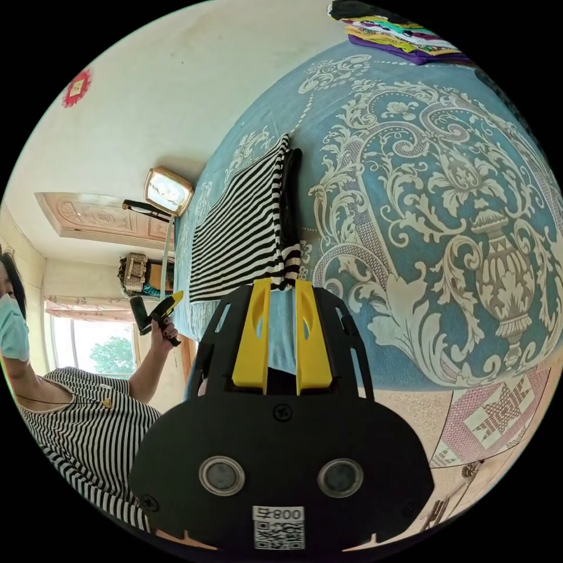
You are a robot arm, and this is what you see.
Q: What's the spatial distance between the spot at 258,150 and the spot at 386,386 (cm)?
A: 48.2
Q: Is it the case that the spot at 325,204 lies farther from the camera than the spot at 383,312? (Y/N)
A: Y.
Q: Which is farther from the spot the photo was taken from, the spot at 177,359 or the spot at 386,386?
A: spot at 177,359
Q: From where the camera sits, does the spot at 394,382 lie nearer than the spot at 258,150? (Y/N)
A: Y.
